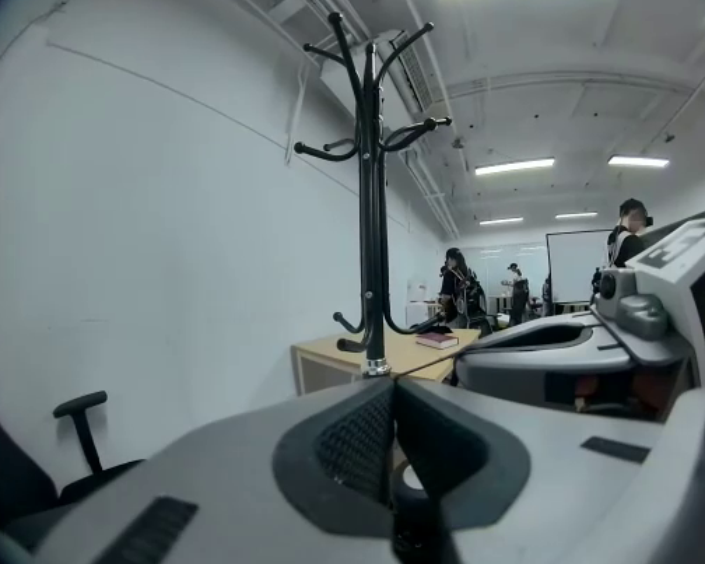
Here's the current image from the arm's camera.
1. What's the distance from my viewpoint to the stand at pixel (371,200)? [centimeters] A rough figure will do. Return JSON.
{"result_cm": 34}
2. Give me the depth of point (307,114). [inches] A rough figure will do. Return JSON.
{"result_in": 61}
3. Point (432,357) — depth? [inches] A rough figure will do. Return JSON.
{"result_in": 37}
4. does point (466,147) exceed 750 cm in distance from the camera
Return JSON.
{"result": false}
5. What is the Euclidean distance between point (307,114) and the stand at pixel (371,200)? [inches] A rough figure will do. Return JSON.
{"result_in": 73}
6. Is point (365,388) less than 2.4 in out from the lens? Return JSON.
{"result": false}
